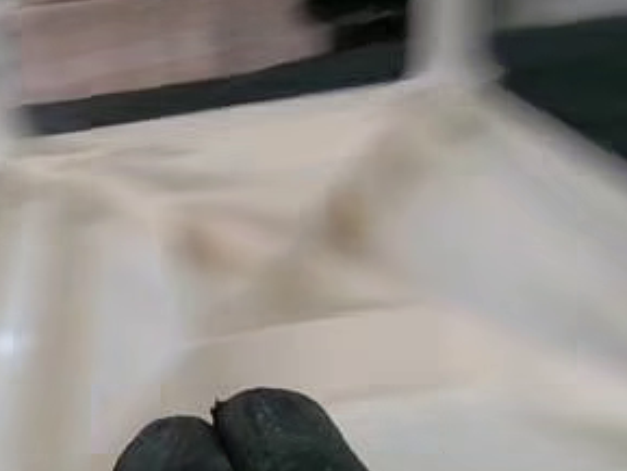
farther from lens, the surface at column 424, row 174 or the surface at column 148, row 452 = the surface at column 424, row 174
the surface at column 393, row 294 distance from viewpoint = 372 millimetres
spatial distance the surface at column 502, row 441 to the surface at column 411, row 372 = 45 millimetres
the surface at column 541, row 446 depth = 288 millimetres
